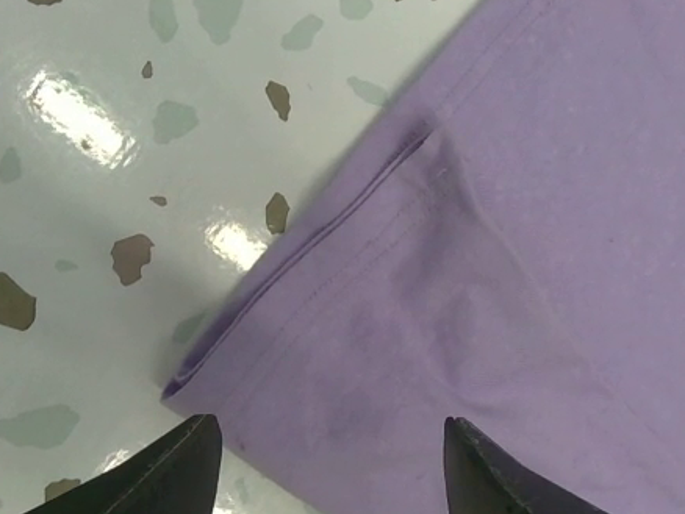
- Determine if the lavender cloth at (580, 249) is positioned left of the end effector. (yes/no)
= no
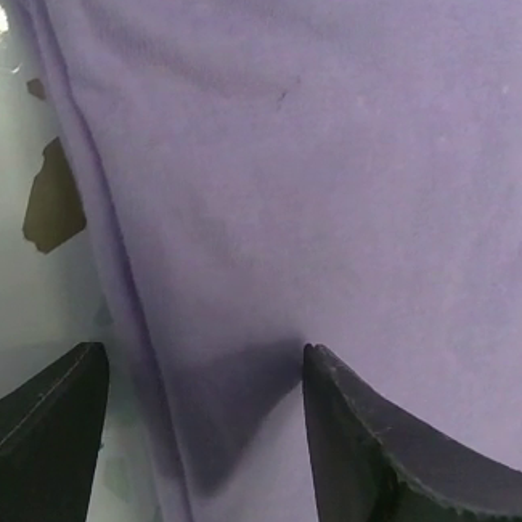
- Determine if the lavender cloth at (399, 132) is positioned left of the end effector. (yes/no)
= no
